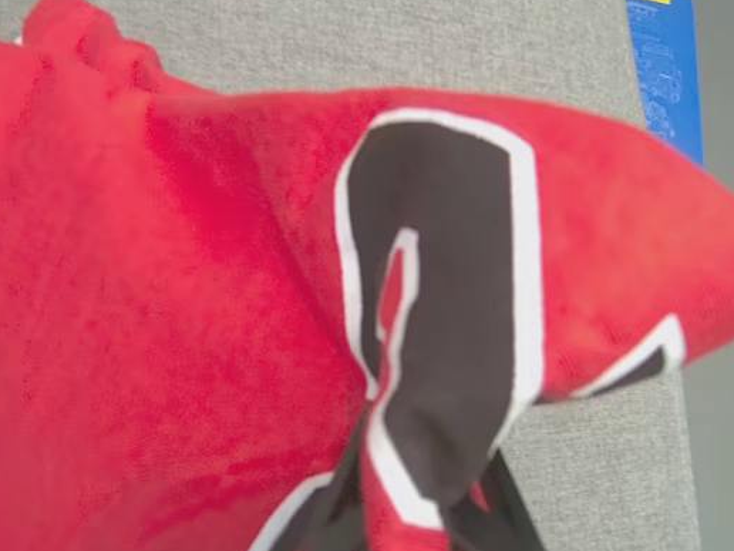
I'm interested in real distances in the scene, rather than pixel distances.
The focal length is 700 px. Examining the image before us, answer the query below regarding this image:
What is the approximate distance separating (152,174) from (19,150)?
38 millimetres

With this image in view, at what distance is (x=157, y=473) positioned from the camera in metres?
0.154

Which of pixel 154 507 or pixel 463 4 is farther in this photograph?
pixel 463 4

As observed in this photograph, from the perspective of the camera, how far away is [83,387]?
0.163m

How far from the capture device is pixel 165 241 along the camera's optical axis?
6.47 inches

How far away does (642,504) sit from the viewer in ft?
0.759

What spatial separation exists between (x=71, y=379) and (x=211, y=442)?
3.8 centimetres

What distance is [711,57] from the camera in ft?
2.800

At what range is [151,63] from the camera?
0.694 feet

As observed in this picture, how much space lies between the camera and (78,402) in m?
0.163

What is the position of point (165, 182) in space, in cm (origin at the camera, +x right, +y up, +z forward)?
(-4.7, 2.1, 16.8)

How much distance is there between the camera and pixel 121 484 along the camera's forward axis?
15.6cm

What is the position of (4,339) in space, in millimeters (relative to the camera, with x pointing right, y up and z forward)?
(-88, -16, 170)

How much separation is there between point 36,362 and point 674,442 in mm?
207

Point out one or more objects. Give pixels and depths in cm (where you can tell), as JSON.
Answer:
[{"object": "blue card", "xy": [663, 70]}, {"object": "garment", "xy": [27, 356], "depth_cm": 16.8}]

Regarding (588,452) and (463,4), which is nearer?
(588,452)

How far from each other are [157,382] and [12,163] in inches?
2.70
